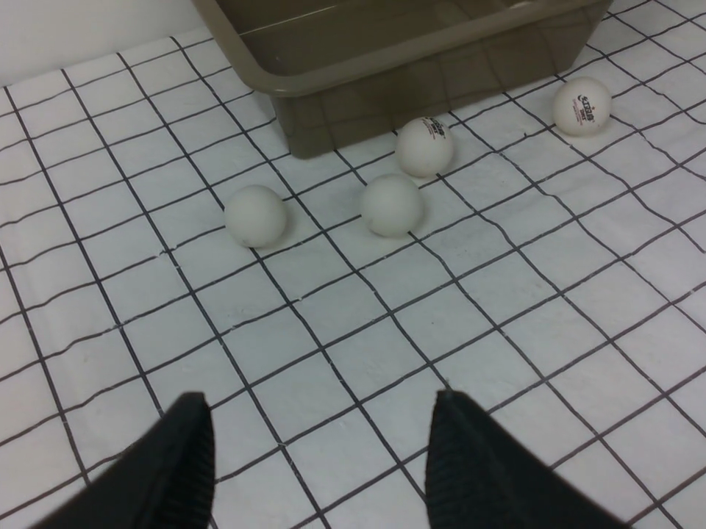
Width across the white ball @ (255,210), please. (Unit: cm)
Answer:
3.9 centimeters
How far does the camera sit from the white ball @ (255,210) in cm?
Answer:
41.4 centimeters
